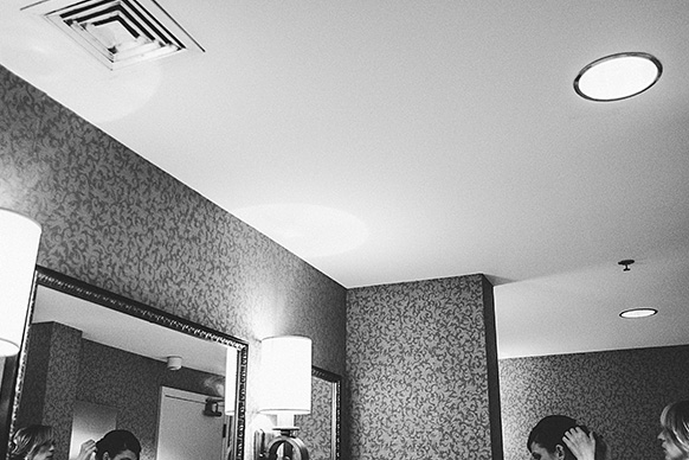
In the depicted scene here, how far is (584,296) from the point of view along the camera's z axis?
409cm

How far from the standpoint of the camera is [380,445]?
139 inches

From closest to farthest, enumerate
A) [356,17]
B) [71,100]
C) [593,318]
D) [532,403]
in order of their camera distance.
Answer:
[356,17] → [71,100] → [593,318] → [532,403]

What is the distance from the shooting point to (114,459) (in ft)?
6.47

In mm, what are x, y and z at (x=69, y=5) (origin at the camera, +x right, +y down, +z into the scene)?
(-647, -527, 1622)

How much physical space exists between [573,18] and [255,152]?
109cm

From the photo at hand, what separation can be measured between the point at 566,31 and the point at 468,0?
0.29 metres

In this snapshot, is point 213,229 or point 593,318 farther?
point 593,318

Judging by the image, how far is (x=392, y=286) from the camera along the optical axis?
3.79m

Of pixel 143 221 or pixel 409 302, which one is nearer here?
pixel 143 221

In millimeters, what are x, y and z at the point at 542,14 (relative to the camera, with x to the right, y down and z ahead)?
(477, -516, 1699)

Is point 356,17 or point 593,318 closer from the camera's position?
point 356,17

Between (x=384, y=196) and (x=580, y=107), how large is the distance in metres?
0.85

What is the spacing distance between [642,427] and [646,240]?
280 centimetres

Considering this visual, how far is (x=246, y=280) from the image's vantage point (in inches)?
114

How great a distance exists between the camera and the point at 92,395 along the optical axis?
195 centimetres

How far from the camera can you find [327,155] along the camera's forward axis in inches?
93.4

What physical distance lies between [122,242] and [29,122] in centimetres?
48

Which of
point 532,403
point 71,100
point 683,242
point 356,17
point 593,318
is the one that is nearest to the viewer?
point 356,17

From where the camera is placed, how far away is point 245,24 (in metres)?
1.72

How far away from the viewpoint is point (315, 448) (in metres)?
3.26

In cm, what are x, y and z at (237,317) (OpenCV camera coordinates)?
(-44, 36, 279)

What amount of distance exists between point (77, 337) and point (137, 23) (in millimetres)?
895
